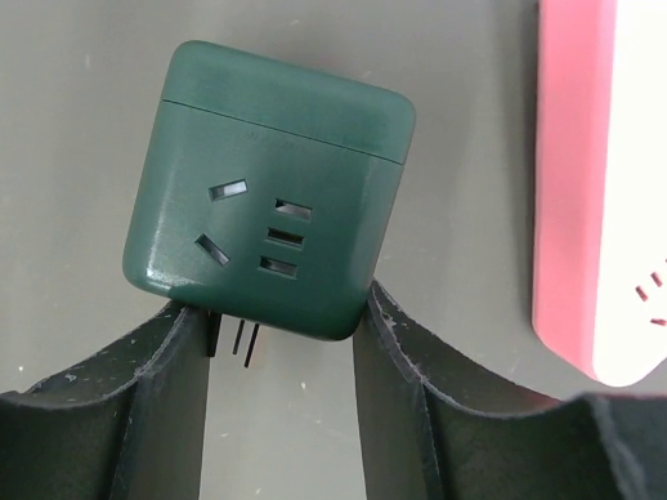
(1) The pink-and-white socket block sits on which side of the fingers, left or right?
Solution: Right.
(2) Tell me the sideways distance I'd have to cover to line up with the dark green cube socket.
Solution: Left: 0.3 centimetres.
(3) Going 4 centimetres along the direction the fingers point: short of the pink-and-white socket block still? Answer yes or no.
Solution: No.
